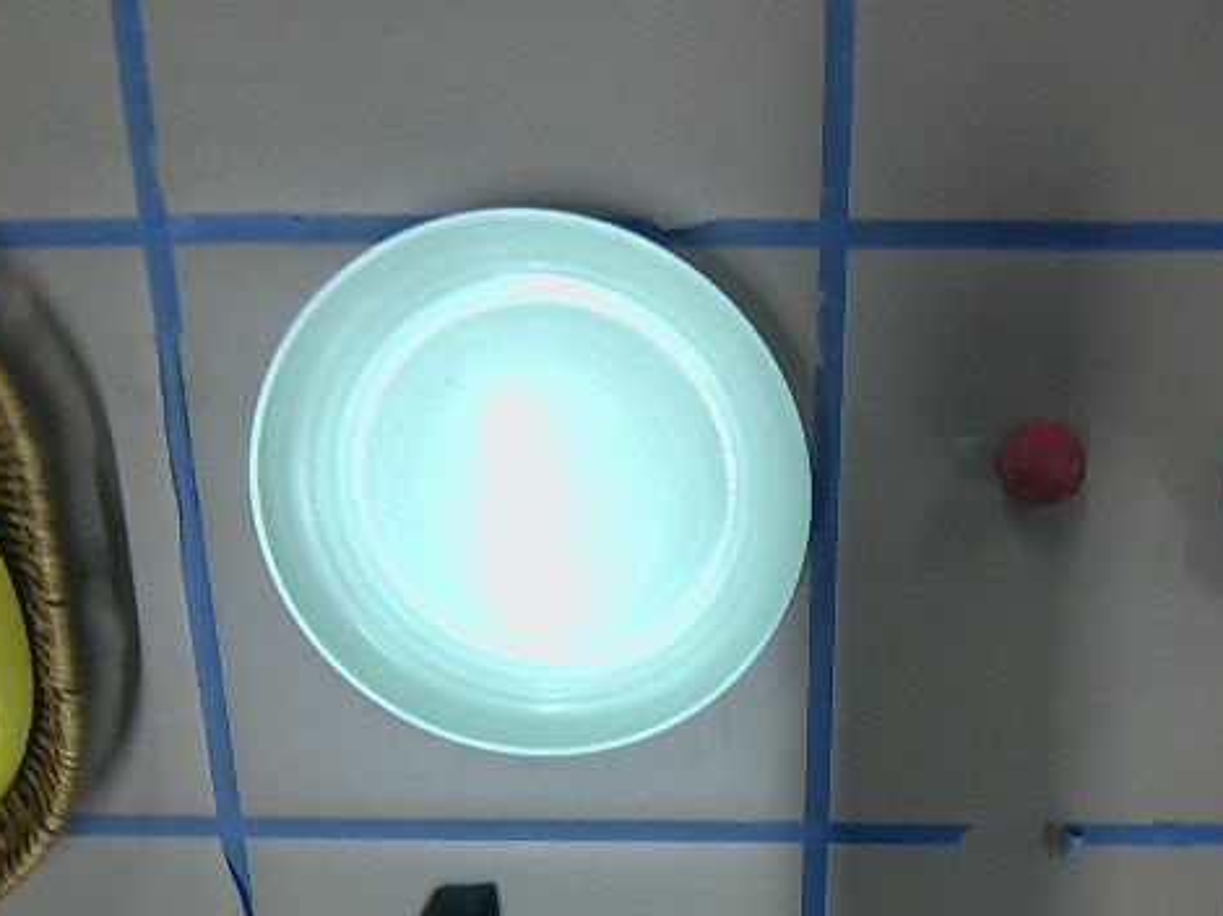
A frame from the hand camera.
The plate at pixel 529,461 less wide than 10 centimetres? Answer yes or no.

No.

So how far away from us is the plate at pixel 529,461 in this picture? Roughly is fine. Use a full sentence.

The estimated depth of the plate at pixel 529,461 from the camera is 44 centimetres.

